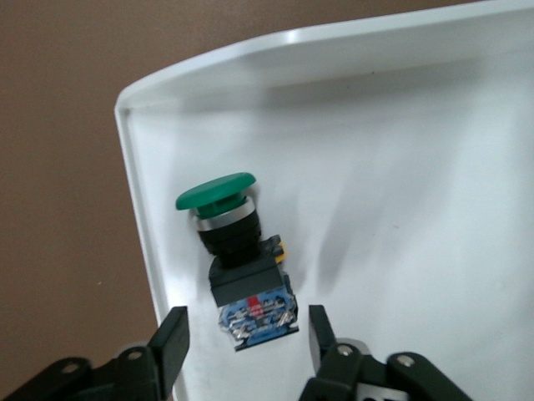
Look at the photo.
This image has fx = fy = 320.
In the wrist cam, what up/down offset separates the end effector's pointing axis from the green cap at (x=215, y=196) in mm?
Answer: up: 59 mm
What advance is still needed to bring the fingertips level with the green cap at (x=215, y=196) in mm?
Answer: ~38 mm
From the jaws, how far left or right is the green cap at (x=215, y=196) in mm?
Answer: left: 21 mm
